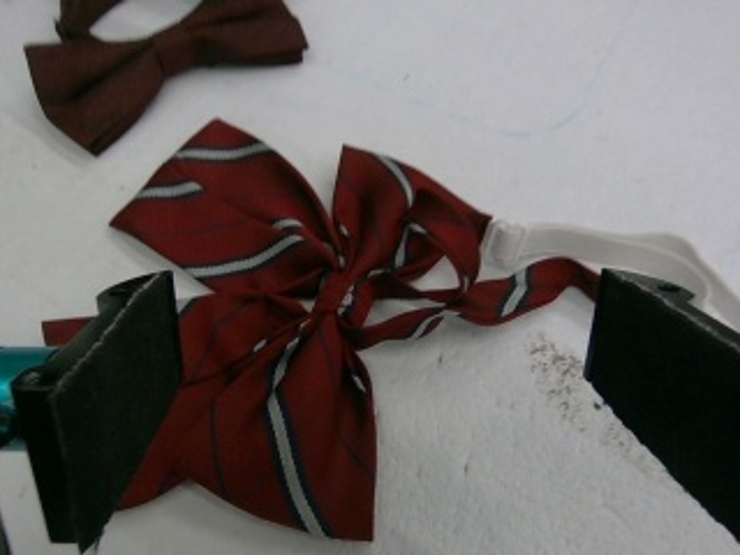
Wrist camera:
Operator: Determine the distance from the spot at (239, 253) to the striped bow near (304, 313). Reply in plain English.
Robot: They're about 0.036 metres apart.
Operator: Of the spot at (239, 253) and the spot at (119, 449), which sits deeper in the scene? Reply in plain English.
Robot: I'd go with the spot at (239, 253).
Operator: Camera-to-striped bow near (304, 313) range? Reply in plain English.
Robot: It's 0.159 metres away.
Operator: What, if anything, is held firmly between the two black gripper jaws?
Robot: Nothing is firmly held
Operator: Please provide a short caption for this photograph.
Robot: Gripper above bows on a white surface
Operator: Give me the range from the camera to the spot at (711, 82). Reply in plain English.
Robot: It's 0.243 metres away.
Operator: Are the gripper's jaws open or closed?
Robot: The gripper's jaws are open.
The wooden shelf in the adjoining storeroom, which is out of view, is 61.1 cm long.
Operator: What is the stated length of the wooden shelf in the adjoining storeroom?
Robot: 61.1 cm
